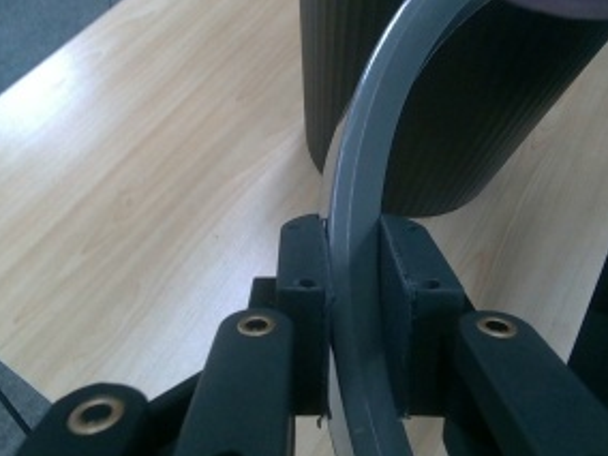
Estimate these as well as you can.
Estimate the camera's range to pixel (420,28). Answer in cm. It's about 10.9 cm away.
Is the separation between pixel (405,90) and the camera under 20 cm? Yes.
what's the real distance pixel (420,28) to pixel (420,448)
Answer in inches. approx 12.6 in
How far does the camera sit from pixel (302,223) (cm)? Looks like 10.6 cm.
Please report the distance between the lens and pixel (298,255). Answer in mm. I'd estimate 90 mm.
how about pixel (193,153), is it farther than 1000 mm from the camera No.
